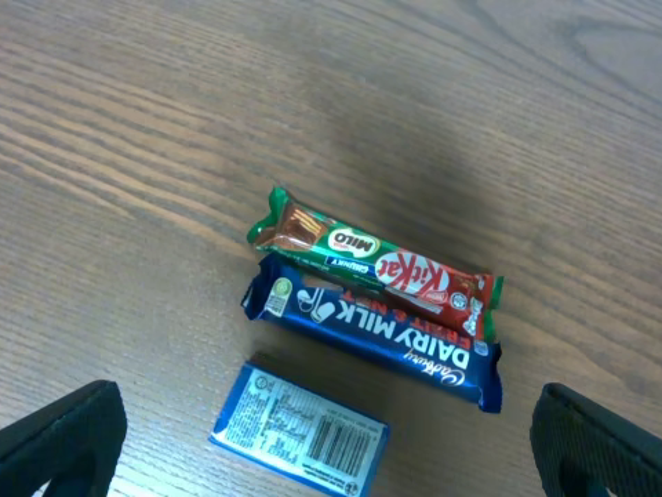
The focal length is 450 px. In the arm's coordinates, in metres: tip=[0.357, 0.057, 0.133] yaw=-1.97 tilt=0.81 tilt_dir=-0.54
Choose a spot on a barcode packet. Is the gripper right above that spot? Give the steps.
Barcode packet: at (291, 430)
Where the gripper would land: (285, 408)
Gap right in the image ≈ 0.004 m
Gap up in the image ≈ -0.009 m
Image right, in the arm's axes = (cos(yaw), sin(yaw)) = (cos(-1.97), sin(-1.97)) = (-0.389, -0.921)
Image up, in the arm's axes = (-sin(yaw), cos(yaw)) = (0.921, -0.389)
Move = gap right * image right + gap up * image up = 0.004 * (-0.389, -0.921) + (-0.009) * (0.921, -0.389) = (-0.010, 0.000) m
Target = tip + move = (0.357, 0.057) + (-0.010, 0.000) = (0.347, 0.057) m
Distance to move = sqrt((-0.010)^2 + 0.000^2) = 0.010 m
Lined up (within 0.02 m)? 0.010 < 0.02, so yes
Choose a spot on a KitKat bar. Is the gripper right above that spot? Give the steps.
KitKat bar: at (451, 296)
Where the gripper would land: (285, 408)
Gap right in the image ≈ 0.086 m
Gap up in the image ≈ 0.056 m
Image right, in the arm's axes = (cos(yaw), sin(yaw)) = (cos(-1.97), sin(-1.97)) = (-0.389, -0.921)
Image up, in the arm's axes = (-sin(yaw), cos(yaw)) = (0.921, -0.389)
Move = gap right * image right + gap up * image up = 0.086 * (-0.389, -0.921) + 0.056 * (0.921, -0.389) = (0.018, -0.101) m
Target = tip + move = (0.357, 0.057) + (0.018, -0.101) = (0.375, -0.044) m
Distance to move = sqrt(0.018^2 + (-0.101)^2) = 0.103 m
Lined up (within 0.02 m)? 0.103 >= 0.02, so no
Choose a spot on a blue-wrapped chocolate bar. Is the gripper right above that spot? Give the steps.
Blue-wrapped chocolate bar: at (421, 349)
Where the gripper would land: (285, 408)
Gap right in the image ≈ 0.069 m
Gap up in the image ≈ 0.028 m
Image right, in the arm's axes = (cos(yaw), sin(yaw)) = (cos(-1.97), sin(-1.97)) = (-0.389, -0.921)
Image up, in the arm's axes = (-sin(yaw), cos(yaw)) = (0.921, -0.389)
Move = gap right * image right + gap up * image up = 0.069 * (-0.389, -0.921) + 0.028 * (0.921, -0.389) = (-0.001, -0.074) m
Target = tip + move = (0.357, 0.057) + (-0.001, -0.074) = (0.356, -0.017) m
Distance to move = sqrt((-0.001)^2 + (-0.074)^2) = 0.074 m
Lined up (within 0.02 m)? 0.074 >= 0.02, so no
